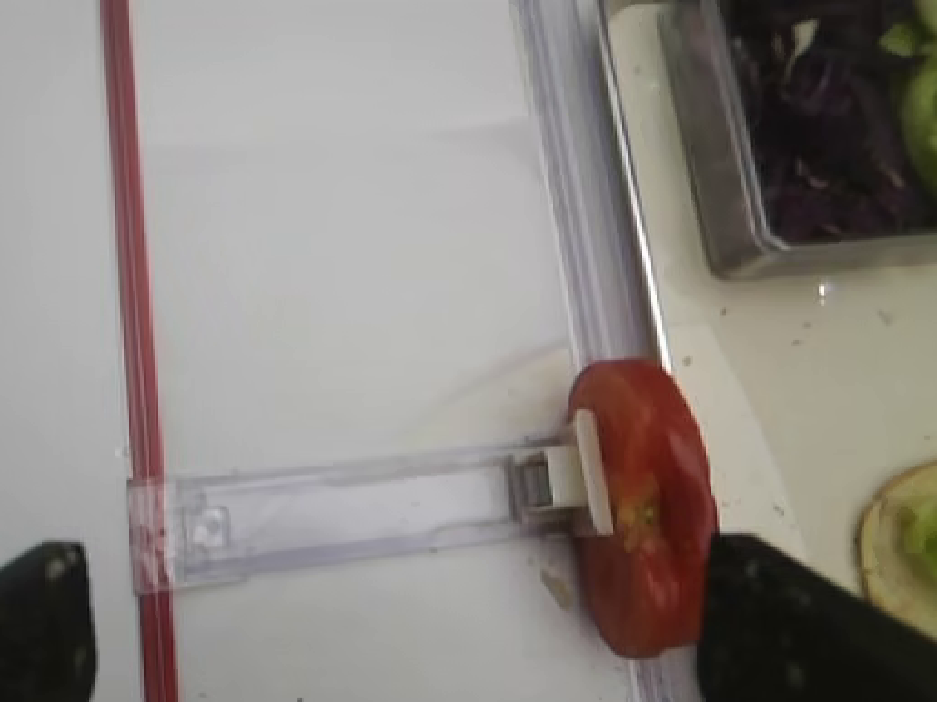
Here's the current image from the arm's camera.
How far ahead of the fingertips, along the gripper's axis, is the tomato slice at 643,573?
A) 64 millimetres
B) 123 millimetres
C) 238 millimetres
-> B)
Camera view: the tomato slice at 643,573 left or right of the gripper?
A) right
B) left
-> A)
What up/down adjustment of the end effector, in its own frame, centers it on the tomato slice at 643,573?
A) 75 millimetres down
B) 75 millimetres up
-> A)
